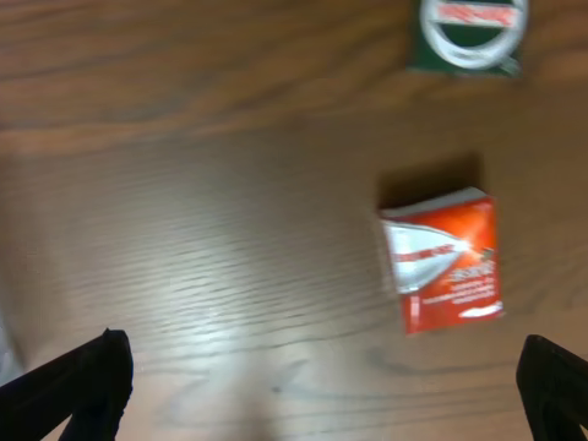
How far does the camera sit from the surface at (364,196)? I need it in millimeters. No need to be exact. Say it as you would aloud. Two hundred sixty-nine millimetres
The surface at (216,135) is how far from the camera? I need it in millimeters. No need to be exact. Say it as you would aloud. Two hundred fifty-three millimetres
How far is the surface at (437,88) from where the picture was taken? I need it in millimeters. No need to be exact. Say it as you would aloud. Two hundred forty-seven millimetres
